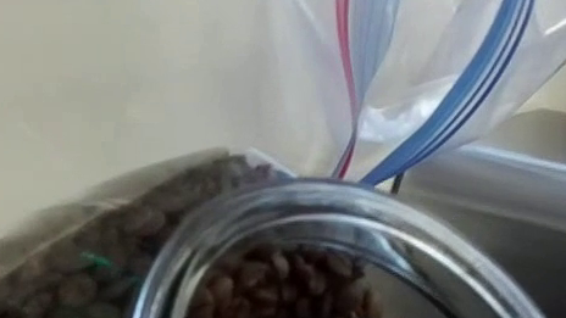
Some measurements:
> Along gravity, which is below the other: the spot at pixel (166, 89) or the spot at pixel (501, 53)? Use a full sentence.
Of the spot at pixel (166, 89) and the spot at pixel (501, 53), the spot at pixel (166, 89) is lower.
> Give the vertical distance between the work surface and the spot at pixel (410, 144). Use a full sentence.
Relative to the work surface, the height of the spot at pixel (410, 144) is 6.6 cm.
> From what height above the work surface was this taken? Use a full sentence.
The lens's height over the work surface is 22.9 cm.
